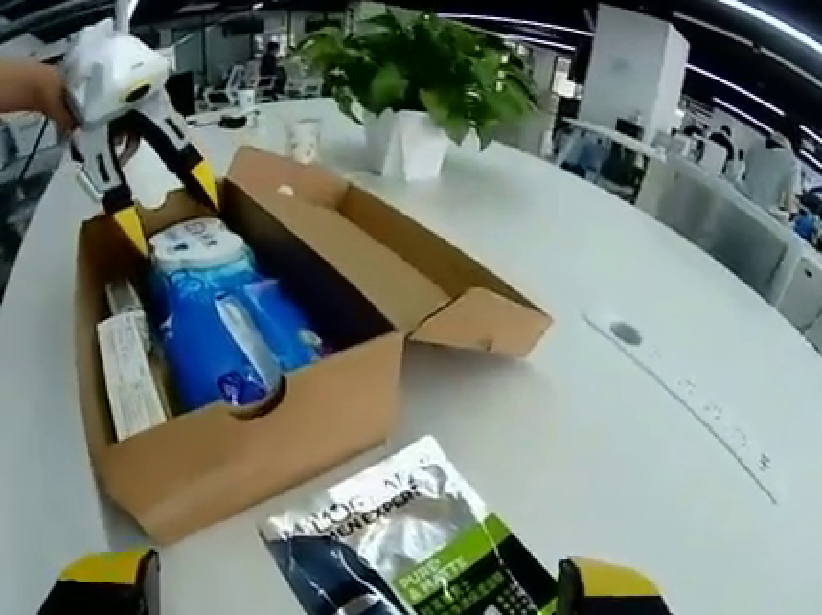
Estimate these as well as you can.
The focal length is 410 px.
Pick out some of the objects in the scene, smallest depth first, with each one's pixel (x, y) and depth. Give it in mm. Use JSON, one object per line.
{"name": "open cardboard box", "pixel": [328, 366], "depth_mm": 177}
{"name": "small white box", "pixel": [135, 403], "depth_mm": 183}
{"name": "blue plastic pouch", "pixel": [230, 334], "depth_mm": 228}
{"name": "green potted plant", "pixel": [418, 85], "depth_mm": 474}
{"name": "paper cup", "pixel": [303, 136], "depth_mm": 645}
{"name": "gray mesh chair", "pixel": [227, 96], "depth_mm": 4083}

